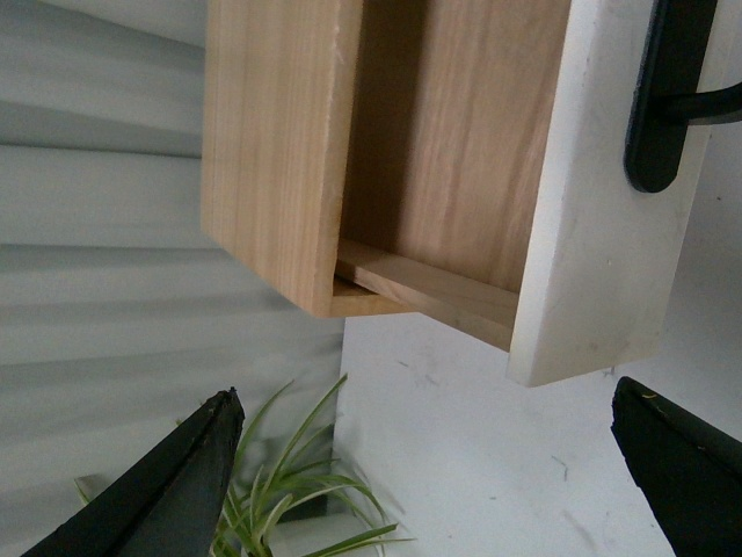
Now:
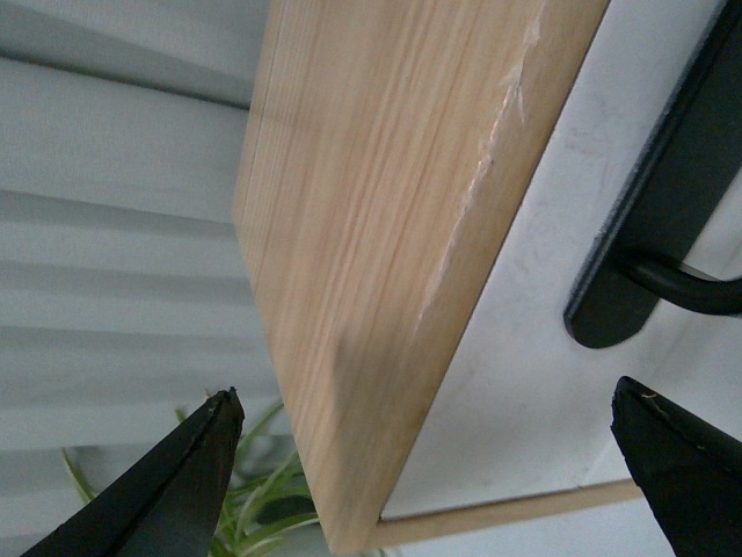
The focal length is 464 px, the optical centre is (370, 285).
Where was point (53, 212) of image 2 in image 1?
[58, 259]
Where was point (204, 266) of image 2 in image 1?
[183, 288]
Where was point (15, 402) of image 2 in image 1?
[35, 434]
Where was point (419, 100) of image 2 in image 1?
[305, 75]
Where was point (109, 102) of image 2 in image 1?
[97, 165]
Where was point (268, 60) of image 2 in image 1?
[214, 111]
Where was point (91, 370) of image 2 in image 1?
[97, 397]
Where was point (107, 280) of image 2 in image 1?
[106, 309]
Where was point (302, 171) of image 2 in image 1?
[253, 153]
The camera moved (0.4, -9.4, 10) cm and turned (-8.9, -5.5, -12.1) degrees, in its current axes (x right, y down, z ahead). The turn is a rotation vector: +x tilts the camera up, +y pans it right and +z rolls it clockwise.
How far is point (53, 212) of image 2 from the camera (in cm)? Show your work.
In image 1: (58, 259)
Lens distortion: small
With the camera's turn undone = (58, 259) rotated by (8.9, 5.5, 12.1) degrees = (130, 130)
Shift in y = 130 − 212 = -82 px
Pixels from centre = 130 − 285 = -155 px
Depth = (focal length × move down − pixels from centre × move ahead) / shift = (464 × (-9.4) − (-155) × 10) / (-82) = (-4361.6 − (-1550)) / (-82) = -2811.6 / (-82) = 34.3 cm
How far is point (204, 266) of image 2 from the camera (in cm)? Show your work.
In image 1: (183, 288)
Lens distortion: small
With the camera's turn undone = (183, 288) rotated by (8.9, 5.5, 12.1) degrees = (241, 183)
Shift in y = 183 − 266 = -83 px
Pixels from centre = 183 − 285 = -102 px
Depth = (focal length × move down − pixels from centre × move ahead) / shift = (464 × (-9.4) − (-102) × 10) / (-83) = (-4361.6 − (-1020)) / (-83) = -3341.6 / (-83) = 40.3 cm
